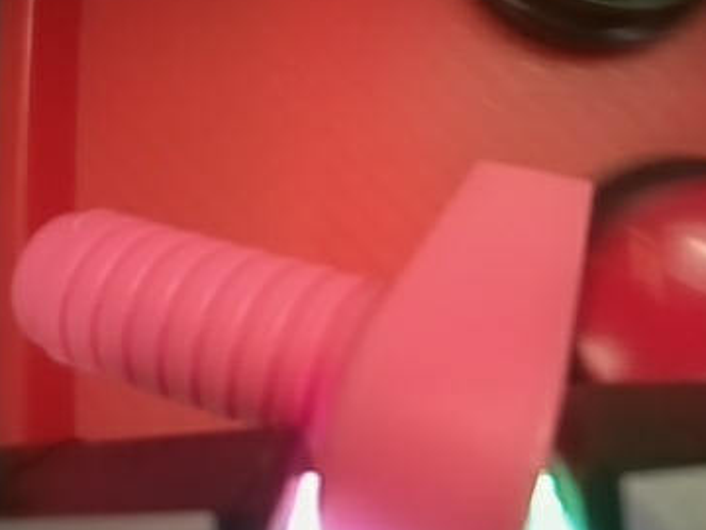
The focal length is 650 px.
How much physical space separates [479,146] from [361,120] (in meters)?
0.035

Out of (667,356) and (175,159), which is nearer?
(667,356)

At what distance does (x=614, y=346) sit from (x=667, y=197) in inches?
1.57

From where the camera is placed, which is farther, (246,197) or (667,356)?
(246,197)

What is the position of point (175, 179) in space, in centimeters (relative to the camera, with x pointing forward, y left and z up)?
(19.2, 5.1, 2.5)

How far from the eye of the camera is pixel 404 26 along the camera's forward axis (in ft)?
0.607

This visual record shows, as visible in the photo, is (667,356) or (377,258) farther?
(377,258)

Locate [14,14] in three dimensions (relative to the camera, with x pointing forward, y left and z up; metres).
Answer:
(0.179, 0.093, 0.068)

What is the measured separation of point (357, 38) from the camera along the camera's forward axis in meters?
0.186

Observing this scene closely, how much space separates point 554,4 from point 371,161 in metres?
0.066

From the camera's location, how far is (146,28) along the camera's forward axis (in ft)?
0.625

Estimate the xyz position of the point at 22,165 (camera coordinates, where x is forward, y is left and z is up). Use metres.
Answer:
(0.179, 0.090, 0.027)

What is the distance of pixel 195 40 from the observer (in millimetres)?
190

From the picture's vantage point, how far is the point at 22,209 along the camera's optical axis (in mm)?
180

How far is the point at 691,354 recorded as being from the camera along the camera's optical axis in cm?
15.5

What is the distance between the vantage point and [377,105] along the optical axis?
18.7cm

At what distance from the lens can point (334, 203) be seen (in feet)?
0.618

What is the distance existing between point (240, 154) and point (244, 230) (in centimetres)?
2.2

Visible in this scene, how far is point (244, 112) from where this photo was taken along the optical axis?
189 mm

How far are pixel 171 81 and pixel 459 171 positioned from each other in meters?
0.088
